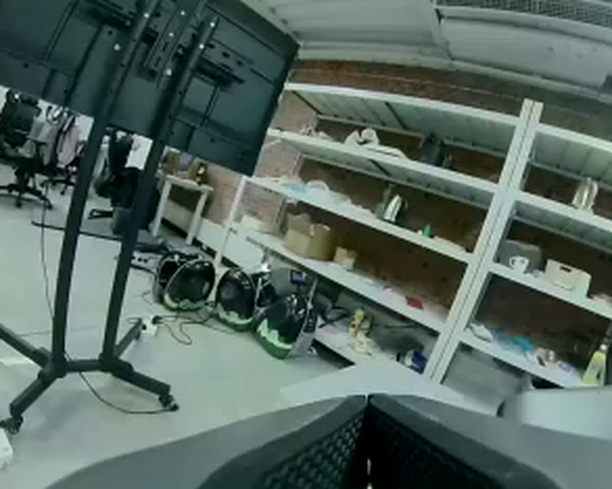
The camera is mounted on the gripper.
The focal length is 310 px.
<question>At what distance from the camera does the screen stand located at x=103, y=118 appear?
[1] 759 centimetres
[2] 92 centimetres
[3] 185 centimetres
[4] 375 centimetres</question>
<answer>2</answer>
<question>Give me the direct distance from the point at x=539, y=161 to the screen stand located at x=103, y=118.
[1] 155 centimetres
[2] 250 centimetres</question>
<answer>2</answer>
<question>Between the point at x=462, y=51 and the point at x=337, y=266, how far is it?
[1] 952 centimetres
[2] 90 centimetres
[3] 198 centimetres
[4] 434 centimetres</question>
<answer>3</answer>
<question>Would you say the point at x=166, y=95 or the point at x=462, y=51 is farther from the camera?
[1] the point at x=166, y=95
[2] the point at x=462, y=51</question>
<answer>2</answer>
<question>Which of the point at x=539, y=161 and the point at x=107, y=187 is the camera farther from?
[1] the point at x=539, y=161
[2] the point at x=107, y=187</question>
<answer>2</answer>
